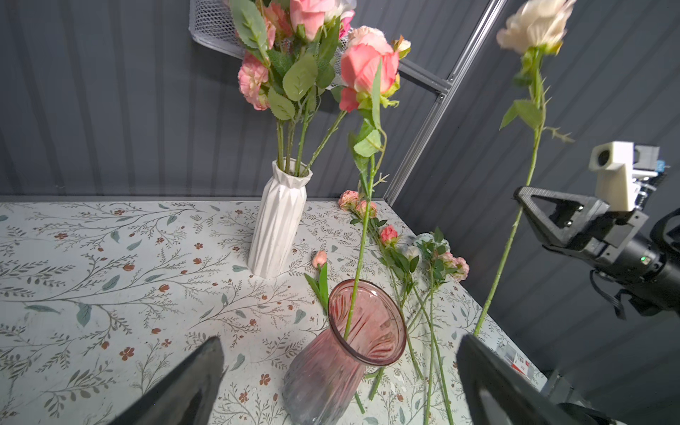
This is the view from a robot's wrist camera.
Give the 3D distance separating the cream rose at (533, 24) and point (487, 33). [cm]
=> It's about 57.6 cm.
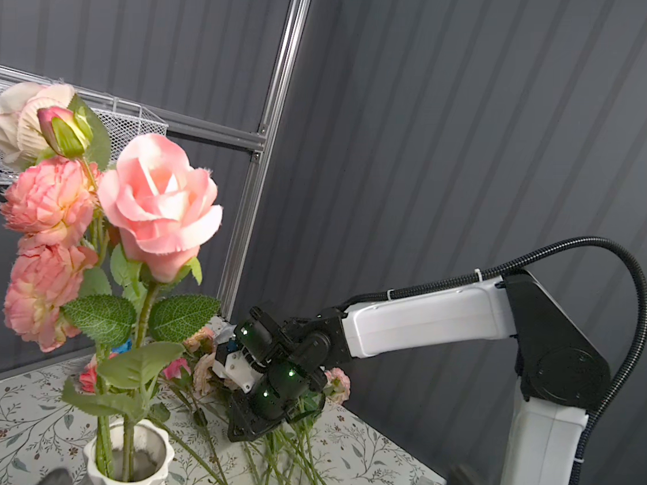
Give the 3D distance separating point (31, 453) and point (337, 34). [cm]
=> It's about 93.3 cm.
